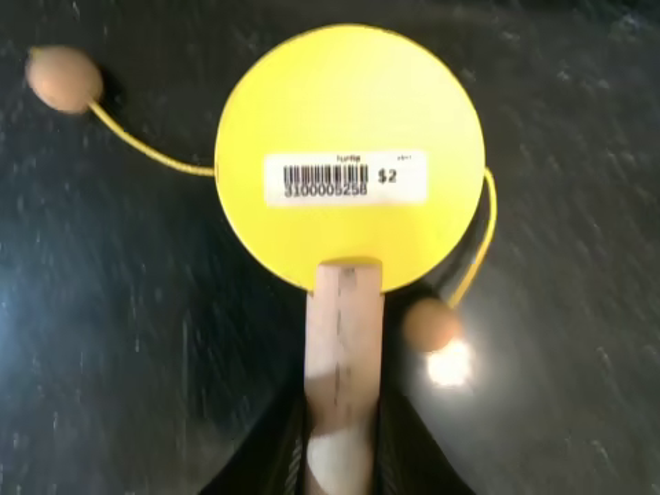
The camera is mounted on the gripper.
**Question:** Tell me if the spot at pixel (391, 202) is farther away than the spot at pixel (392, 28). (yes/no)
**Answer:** no

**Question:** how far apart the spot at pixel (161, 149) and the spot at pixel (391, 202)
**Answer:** My estimate is 0.05 m.

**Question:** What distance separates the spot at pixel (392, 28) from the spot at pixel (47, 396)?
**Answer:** 0.11 m

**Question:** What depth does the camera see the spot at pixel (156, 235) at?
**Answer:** 0.10 m from the camera.

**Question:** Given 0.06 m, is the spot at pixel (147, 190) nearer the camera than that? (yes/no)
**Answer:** no

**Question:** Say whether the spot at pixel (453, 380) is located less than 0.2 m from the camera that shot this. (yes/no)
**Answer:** yes

